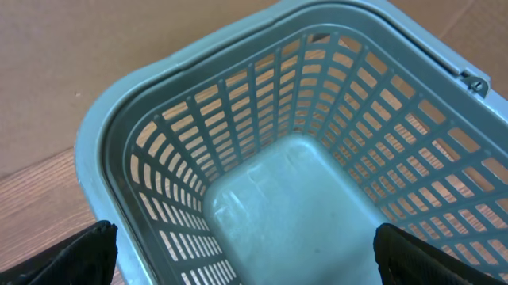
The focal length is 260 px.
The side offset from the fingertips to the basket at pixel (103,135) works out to 10.0 centimetres to the left.
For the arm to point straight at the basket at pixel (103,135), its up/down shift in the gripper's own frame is 0.3 centimetres up.
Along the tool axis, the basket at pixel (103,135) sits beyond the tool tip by 8.6 centimetres.
